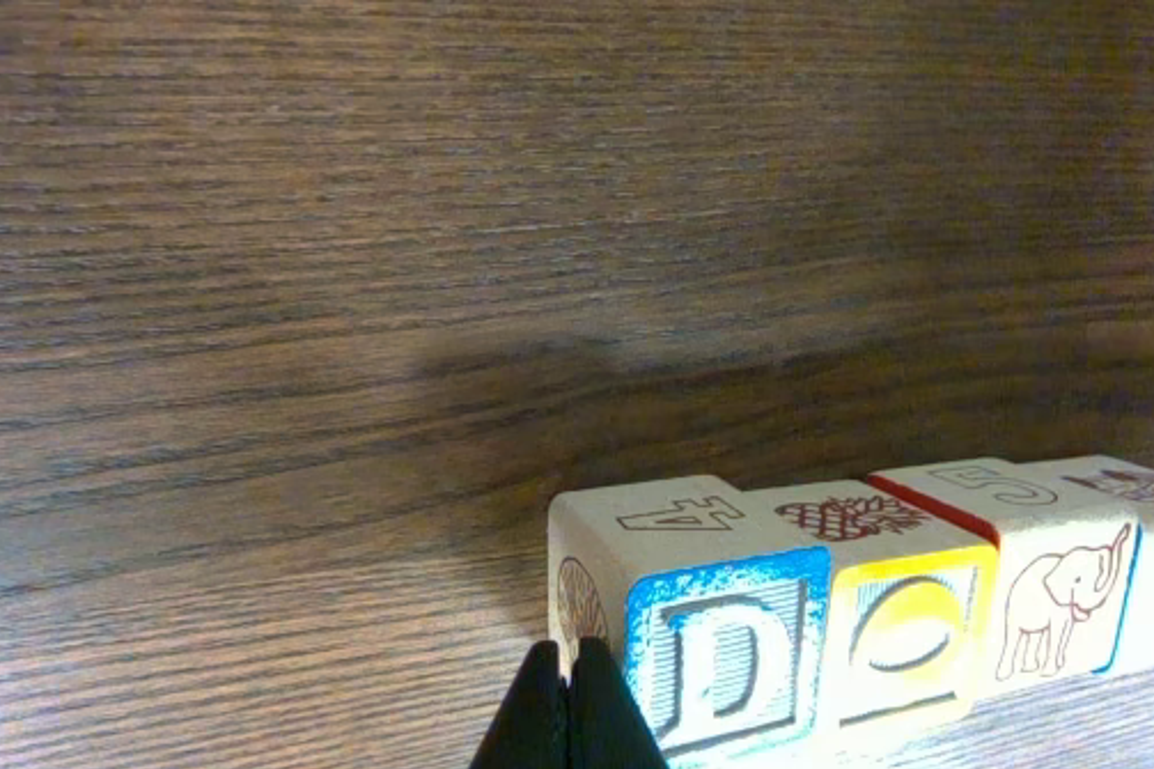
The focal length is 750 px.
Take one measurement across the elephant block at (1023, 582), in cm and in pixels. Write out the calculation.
Real size ≈ 3.8 cm
Endpoints: (993, 460), (1048, 678)
Size in the image = √((1048 − 993)² + (678 − 460)²) = 225 px
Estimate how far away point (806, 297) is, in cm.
12.4
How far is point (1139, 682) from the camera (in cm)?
18.3
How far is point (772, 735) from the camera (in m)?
0.101
